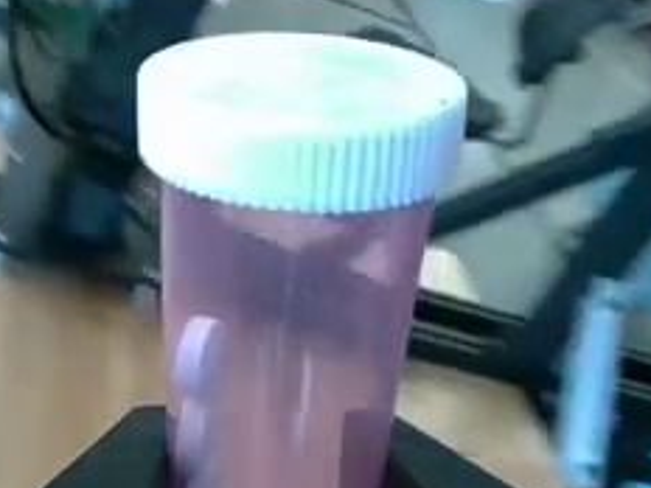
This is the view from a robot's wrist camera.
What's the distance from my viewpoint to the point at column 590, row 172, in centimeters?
62.9 cm
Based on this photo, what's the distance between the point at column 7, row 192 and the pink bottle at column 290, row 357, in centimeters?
56.4 cm
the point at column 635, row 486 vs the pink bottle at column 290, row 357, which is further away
the point at column 635, row 486
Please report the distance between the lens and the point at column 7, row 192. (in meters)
0.600 m
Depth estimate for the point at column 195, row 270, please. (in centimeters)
8.0 cm
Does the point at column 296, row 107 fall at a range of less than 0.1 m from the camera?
yes
